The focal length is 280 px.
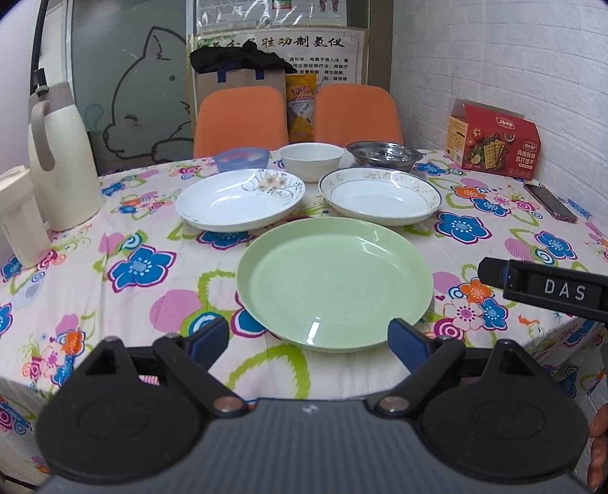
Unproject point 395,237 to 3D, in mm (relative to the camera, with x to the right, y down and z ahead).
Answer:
(91, -17, 308)

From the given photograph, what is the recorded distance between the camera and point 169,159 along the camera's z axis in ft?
4.93

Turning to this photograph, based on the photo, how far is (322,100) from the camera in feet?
3.32

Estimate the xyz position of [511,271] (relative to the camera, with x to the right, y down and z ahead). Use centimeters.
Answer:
(9.1, 0.9, 10.7)

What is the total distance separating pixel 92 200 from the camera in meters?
0.40

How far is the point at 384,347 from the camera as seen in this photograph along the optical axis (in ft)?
0.70

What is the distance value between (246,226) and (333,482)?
29.7 cm

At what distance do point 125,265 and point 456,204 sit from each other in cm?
50.0

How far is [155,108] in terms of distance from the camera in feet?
4.28

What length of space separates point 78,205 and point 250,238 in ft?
1.14

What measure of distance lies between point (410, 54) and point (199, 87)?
1.04 metres

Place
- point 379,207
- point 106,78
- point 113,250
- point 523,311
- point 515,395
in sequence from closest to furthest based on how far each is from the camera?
point 515,395, point 523,311, point 113,250, point 379,207, point 106,78

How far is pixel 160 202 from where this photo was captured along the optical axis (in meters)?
0.43

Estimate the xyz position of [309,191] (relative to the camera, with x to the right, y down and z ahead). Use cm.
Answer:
(-0.7, -10.0, 45.3)

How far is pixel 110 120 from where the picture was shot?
49.45 inches

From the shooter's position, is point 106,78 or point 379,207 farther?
point 106,78

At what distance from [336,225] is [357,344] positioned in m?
0.17

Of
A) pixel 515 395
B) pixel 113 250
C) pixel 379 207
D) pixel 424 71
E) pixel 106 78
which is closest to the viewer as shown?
pixel 515 395

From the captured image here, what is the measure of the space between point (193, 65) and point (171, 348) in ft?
4.75

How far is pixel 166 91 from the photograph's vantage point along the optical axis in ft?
4.12

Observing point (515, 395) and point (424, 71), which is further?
point (424, 71)

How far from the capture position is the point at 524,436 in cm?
3.8

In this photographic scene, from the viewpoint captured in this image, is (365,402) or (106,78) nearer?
(365,402)
